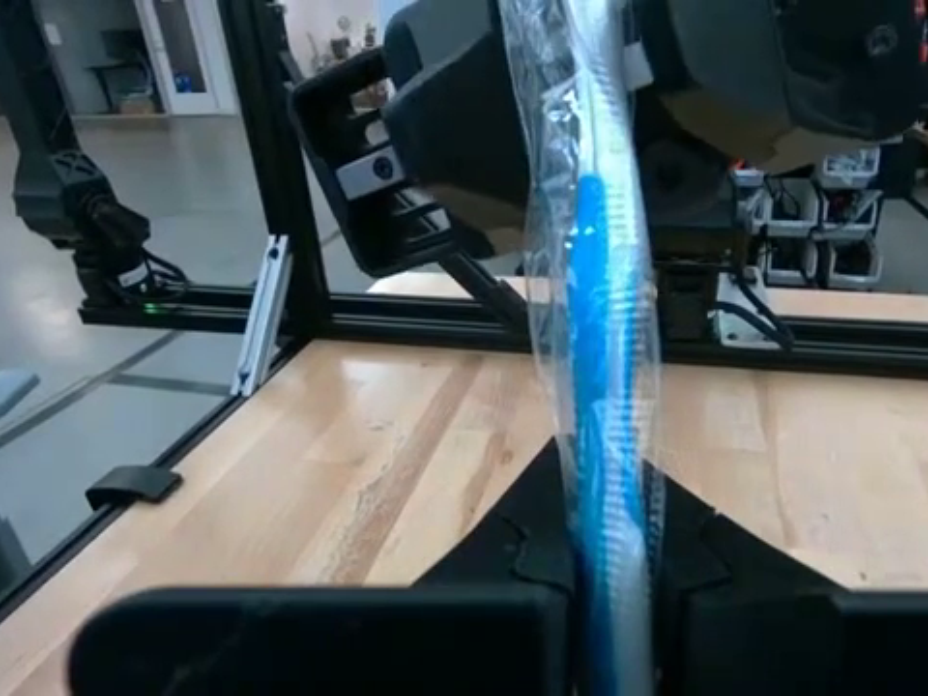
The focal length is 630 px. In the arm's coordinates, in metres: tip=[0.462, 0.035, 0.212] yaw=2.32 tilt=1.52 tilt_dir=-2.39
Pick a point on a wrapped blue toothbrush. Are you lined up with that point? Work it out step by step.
Wrapped blue toothbrush: pixel (604, 348)
Spot straight below the gripper: (579, 457)
Gap right in the picture ≈ 0.001 m
Gap up in the picture ≈ -0.023 m (measured parallel to the ground, though from here the point appears above the landing spot)
Picture right, in the arm's axes = (cos(yaw), sin(yaw)) = (cos(2.32), sin(2.32)) = (-0.681, 0.732)
Picture up, in the arm's axes = (-sin(yaw), cos(yaw)) = (-0.732, -0.681)
Move = gap right × picture right + gap up × picture up = 0.001 × (-0.681, 0.732) + (-0.023) × (-0.732, -0.681) = (0.016, 0.016) m
New position = tip + move = (0.462, 0.035) + (0.016, 0.016) = (0.478, 0.051) m
Length of the move = √(0.016² + 0.016²) = 0.023 m
Lined up (within 0.02 m)? 0.023 ≥ 0.02, so no
